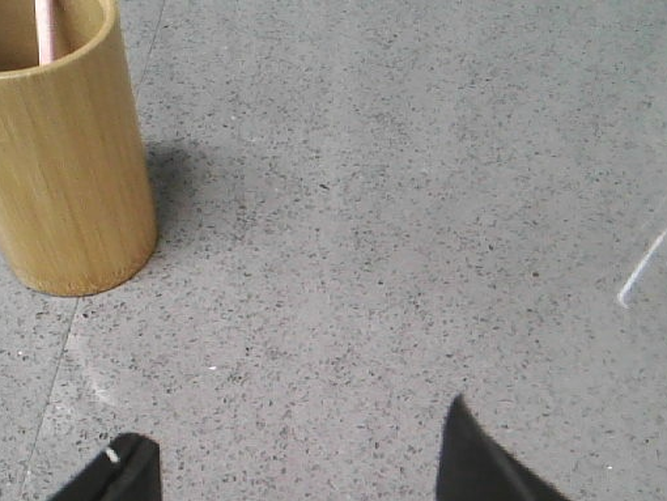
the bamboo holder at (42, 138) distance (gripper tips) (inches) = 7
